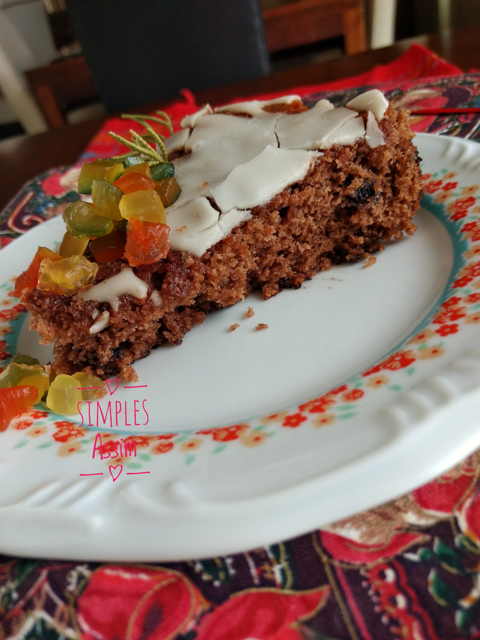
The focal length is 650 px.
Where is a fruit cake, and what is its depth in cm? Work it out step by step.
Location: (217, 221)
Endpoints: (31, 313), (409, 131)
Size in the image = sqrt((409 - 31)**2 + (313 - 131)**2) = 420 px
Real size ~ 10.8 cm
Distance from the camera = focal length * real size / size in the image = 650 * 10.8 / 420 = 16.7 cm
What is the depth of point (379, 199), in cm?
17.6
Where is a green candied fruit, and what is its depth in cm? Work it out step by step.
Location: (86, 220)
Endpoints: (63, 212), (111, 230)
Size in the image = sqrt((111 - 63)**2 + (230 - 212)**2) = 51 px
Real size ~ 1.2 cm
Distance from the camera = focal length * real size / size in the image = 650 * 1.2 / 51 = 15.3 cm
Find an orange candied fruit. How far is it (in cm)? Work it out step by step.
Location: (34, 271)
Endpoints: (14, 295), (50, 249)
Size in the image = sqrt((50 - 14)**2 + (295 - 249)**2) = 58 px
Real size ~ 1.4 cm
Distance from the camera = focal length * real size / size in the image = 650 * 1.4 / 58 = 15.7 cm
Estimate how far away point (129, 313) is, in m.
0.160
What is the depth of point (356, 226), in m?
0.180
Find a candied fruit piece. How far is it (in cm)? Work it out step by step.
Location: (66, 274)
Endpoints: (38, 280), (98, 269)
Size in the image = sqrt((98 - 38)**2 + (280 - 269)**2) = 61 px
Real size ~ 1.4 cm
Distance from the camera = focal length * real size / size in the image = 650 * 1.4 / 61 = 14.9 cm
